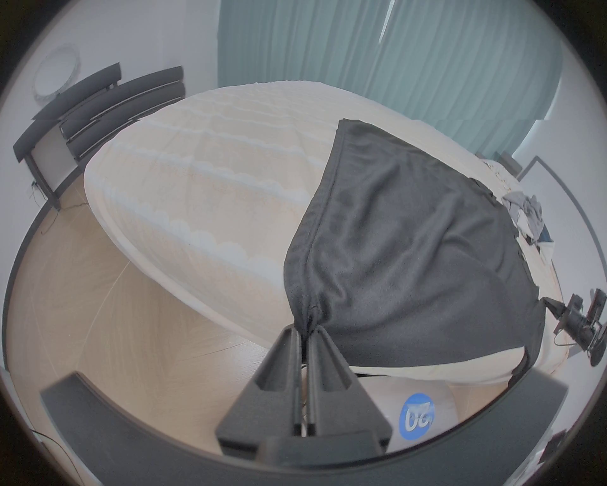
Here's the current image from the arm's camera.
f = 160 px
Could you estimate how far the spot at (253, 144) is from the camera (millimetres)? About 197 millimetres.
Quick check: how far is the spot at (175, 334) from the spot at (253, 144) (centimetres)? Estimated: 57.0 centimetres.
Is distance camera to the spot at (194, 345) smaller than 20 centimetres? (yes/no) no
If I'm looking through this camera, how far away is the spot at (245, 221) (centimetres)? About 13.4 centimetres.
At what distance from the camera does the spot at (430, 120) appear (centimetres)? The spot at (430, 120) sits about 102.2 centimetres away.
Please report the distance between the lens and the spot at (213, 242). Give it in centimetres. The depth is 12.4 centimetres.
